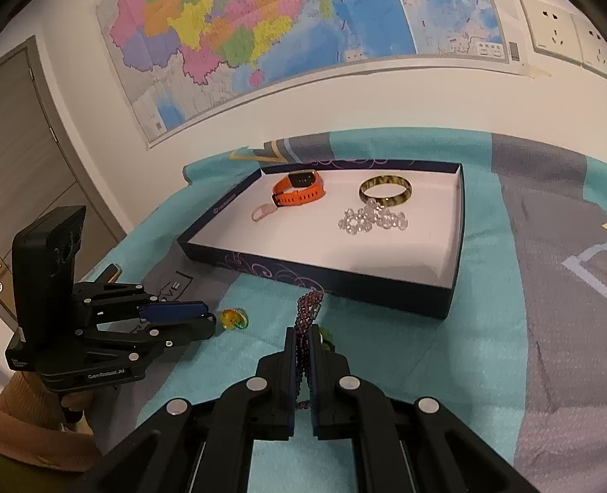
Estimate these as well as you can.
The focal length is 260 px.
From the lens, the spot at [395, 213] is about 9.7in away.
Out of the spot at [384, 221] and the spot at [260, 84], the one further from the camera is the spot at [260, 84].
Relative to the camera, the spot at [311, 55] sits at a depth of 12.6in.
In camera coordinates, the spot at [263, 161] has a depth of 19.3in.
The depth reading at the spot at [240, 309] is 8.3in.
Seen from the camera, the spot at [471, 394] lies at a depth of 4.0in.
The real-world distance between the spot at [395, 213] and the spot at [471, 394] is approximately 7.3in.
